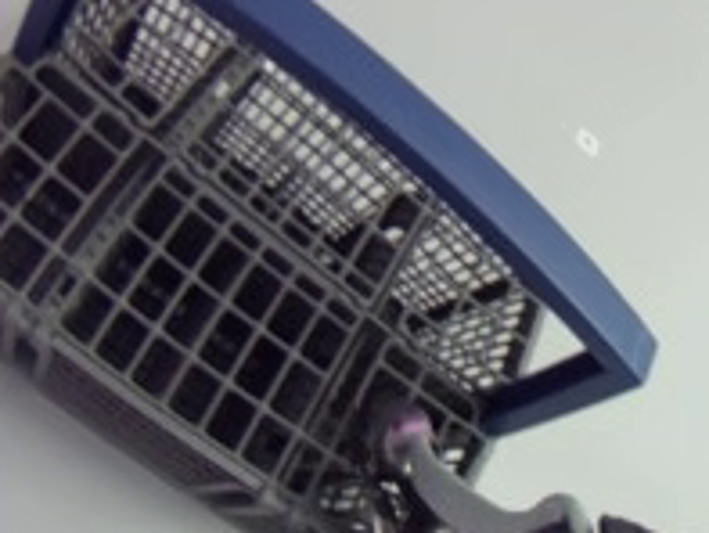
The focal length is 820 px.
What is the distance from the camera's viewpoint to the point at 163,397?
0.832 feet

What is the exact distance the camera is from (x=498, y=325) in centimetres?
31.6

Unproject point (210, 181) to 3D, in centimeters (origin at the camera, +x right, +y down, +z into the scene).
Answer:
(-5.0, -2.9, 27.5)

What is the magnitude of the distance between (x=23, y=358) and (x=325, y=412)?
0.140 meters

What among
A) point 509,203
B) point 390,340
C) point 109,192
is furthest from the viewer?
point 390,340

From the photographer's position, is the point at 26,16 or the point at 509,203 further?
the point at 26,16

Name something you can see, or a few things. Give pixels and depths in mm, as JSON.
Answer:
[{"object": "basket", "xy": [210, 246], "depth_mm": 273}]

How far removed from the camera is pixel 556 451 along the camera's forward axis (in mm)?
457

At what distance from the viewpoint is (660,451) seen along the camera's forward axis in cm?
49.3

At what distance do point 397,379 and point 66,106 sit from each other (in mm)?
150

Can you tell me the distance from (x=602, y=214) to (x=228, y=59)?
1.051ft

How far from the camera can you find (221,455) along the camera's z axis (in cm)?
25.5

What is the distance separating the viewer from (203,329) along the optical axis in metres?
0.262

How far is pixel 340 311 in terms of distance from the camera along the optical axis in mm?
289

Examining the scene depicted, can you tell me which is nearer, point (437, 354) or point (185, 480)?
point (437, 354)

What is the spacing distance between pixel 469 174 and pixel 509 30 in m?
0.367

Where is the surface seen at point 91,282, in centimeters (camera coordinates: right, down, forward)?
(-8.5, 0.4, 25.1)

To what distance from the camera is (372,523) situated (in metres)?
0.269
